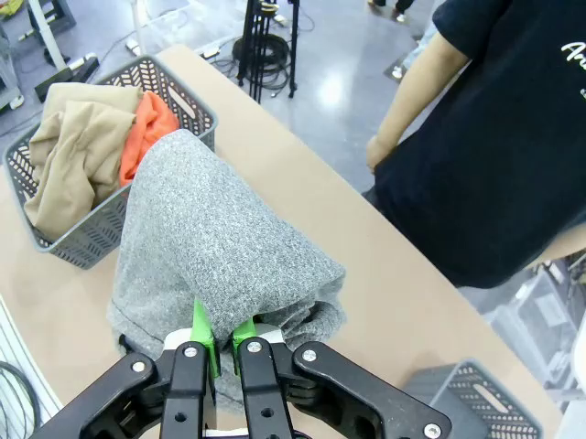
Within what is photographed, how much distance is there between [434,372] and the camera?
0.394 metres

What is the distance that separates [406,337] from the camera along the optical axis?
18.66 inches

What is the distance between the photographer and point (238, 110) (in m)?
0.598

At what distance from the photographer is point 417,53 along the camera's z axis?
1693 millimetres

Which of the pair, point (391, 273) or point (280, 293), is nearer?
point (280, 293)

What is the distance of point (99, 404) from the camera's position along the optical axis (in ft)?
0.241

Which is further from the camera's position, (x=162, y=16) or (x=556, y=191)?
(x=162, y=16)

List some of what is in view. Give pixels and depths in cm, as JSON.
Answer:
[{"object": "grey cloth", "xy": [211, 256], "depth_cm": 12.4}]

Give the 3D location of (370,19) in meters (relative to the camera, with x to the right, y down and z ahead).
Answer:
(0.605, -1.605, 2.192)

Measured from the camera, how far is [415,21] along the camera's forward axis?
2.292 metres

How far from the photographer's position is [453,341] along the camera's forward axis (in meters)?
0.478

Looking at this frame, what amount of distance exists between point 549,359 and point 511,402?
154.3 centimetres

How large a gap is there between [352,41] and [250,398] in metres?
2.402

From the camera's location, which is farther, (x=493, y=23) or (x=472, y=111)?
(x=472, y=111)

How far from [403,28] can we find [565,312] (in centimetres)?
231.8

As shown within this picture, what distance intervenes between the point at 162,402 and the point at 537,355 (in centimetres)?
189.8

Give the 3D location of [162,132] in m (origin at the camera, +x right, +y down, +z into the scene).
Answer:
(-0.186, -0.136, 0.441)

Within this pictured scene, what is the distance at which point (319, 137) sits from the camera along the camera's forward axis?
1.659m
